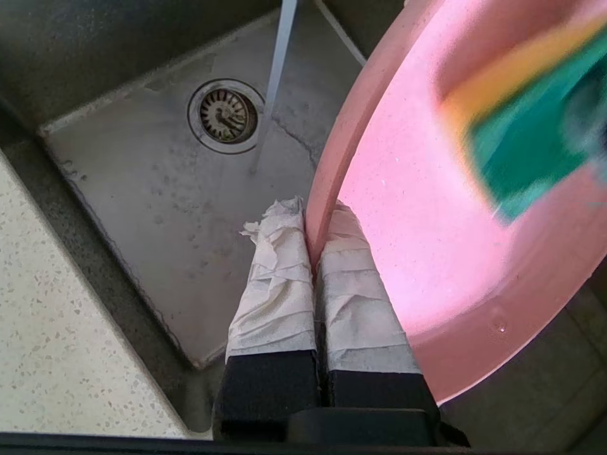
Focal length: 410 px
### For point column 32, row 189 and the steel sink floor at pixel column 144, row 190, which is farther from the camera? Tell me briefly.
the steel sink floor at pixel column 144, row 190

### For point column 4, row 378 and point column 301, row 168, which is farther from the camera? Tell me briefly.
point column 301, row 168

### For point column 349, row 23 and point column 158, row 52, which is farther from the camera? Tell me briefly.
point column 349, row 23

